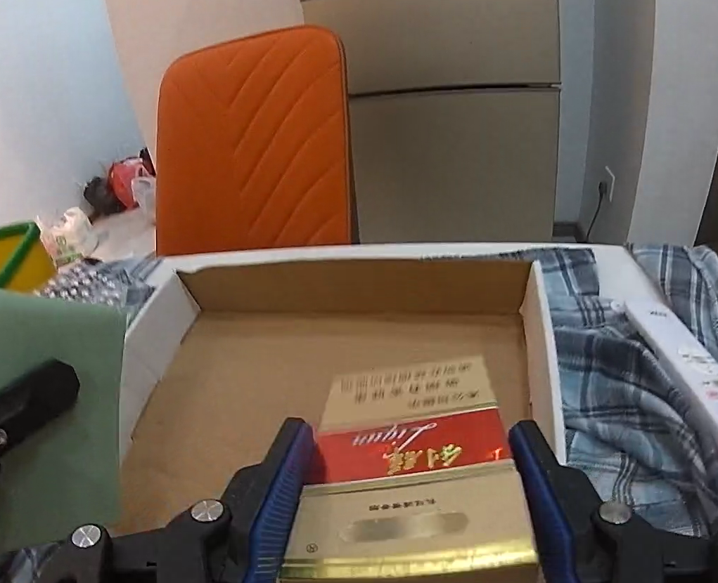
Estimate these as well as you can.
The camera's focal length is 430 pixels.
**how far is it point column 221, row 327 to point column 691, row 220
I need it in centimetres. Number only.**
123.1

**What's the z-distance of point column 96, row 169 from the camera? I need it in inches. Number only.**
104.9

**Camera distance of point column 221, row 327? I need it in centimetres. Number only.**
29.1

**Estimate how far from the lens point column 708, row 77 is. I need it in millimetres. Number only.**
685

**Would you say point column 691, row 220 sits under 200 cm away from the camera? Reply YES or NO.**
YES

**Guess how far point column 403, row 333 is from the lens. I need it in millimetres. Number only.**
255

